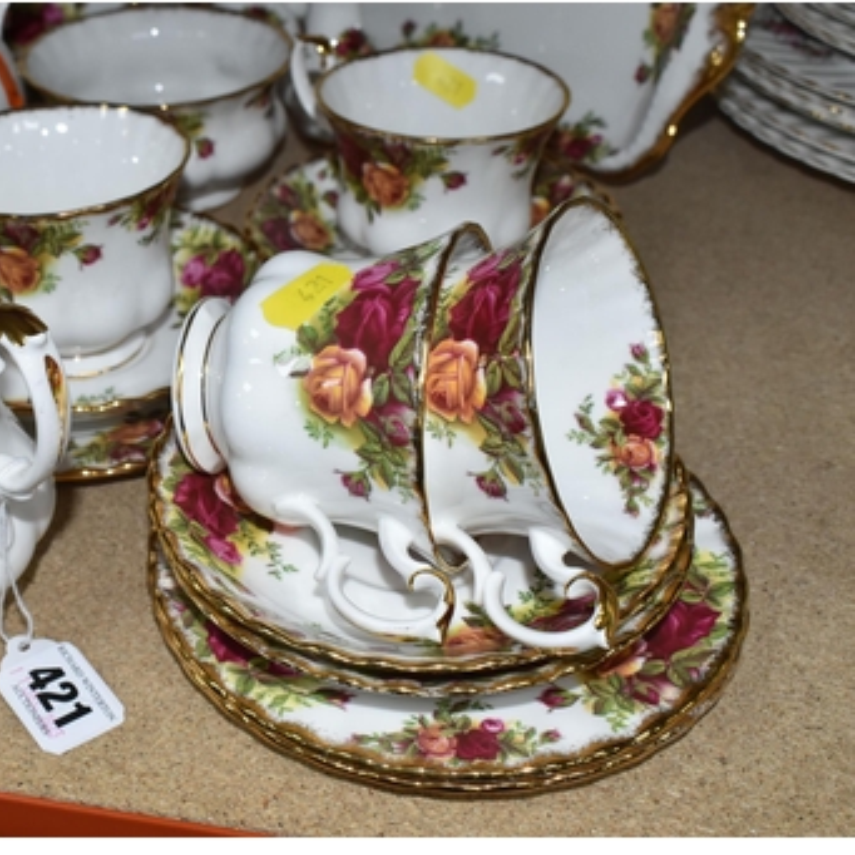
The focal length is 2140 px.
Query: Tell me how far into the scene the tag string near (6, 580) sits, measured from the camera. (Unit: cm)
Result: 56.6 centimeters
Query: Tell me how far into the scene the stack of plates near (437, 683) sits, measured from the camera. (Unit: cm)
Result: 52.4 centimeters
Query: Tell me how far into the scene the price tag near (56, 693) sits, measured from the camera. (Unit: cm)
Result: 56.4 centimeters
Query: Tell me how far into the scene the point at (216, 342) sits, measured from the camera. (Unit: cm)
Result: 54.9 centimeters
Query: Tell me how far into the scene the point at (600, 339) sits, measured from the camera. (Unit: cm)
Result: 55.7 centimeters
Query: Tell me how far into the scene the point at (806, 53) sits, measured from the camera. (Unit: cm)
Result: 72.7 centimeters
